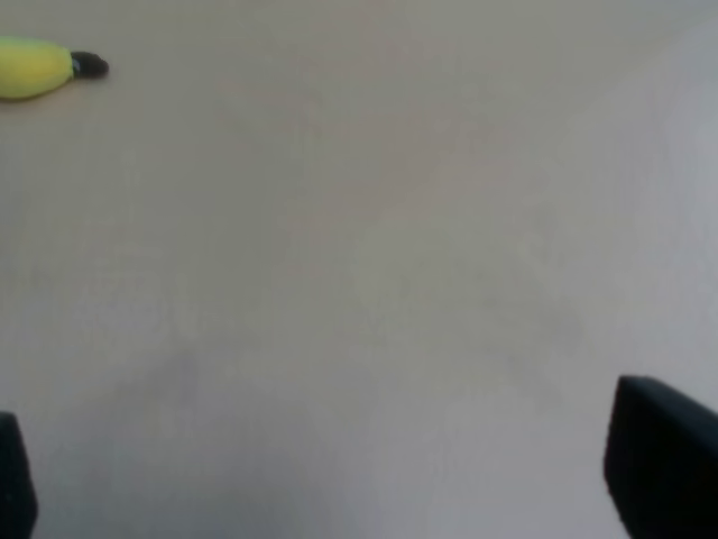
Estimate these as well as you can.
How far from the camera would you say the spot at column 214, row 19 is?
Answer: About 586 millimeters from the camera.
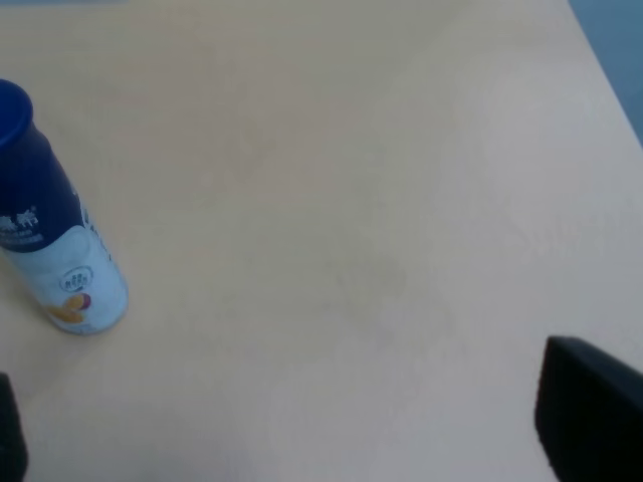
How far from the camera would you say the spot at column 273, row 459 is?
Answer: About 360 millimeters from the camera.
